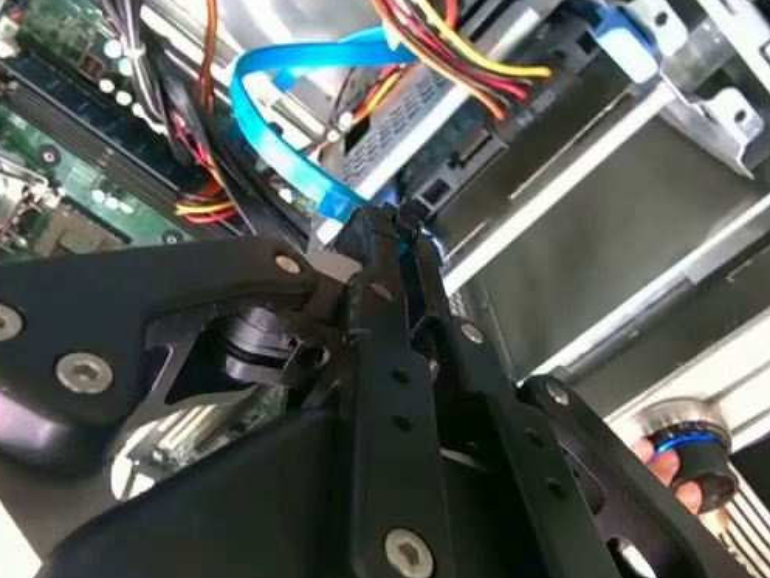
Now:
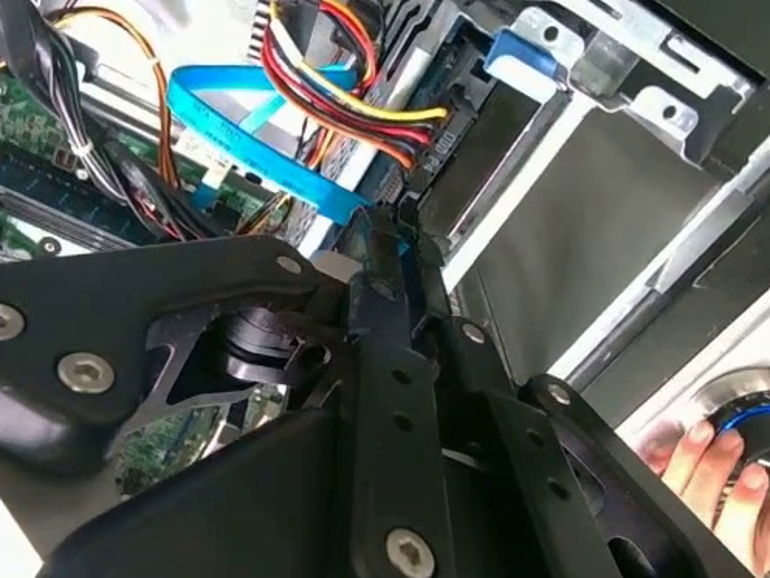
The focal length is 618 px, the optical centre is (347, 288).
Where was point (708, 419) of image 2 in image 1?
[648, 438]
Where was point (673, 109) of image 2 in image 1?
[743, 114]
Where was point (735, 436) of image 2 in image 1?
[672, 455]
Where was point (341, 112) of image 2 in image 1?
[448, 53]
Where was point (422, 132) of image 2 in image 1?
[520, 87]
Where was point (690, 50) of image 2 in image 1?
out of view
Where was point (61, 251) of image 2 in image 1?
[60, 163]
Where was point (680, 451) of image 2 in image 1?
hidden
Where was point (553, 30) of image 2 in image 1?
[664, 15]
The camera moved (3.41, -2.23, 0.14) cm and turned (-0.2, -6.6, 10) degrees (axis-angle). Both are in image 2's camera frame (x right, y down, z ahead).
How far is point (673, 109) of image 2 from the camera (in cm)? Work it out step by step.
In image 1: (743, 114)
Lens distortion: small
With the camera's turn undone = (743, 114) rotated by (0.2, 6.6, -10) degrees = (811, 19)
Parallax in x = 811 − 673 = 138 px
Pixels from centre = 811 − 347 = 464 px
Depth = (focal length × move right − pixels from centre × move ahead) / parallax = (618 × 3.41 − 464 × 0.14) / 138 = (2107.38 − 64.96) / 138 = 2042.42 / 138 = 14.8 cm
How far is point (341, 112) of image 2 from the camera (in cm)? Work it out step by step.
In image 1: (448, 53)
Lens distortion: small
With the camera's turn undone = (448, 53) rotated by (0.2, 6.6, -10) degrees = (479, 25)
Parallax in x = 479 − 341 = 138 px
Pixels from centre = 479 − 347 = 132 px
Depth = (focal length × move right − pixels from centre × move ahead) / parallax = (618 × 3.41 − 132 × 0.14) / 138 = (2107.38 − 18.48) / 138 = 2088.9 / 138 = 15.1 cm
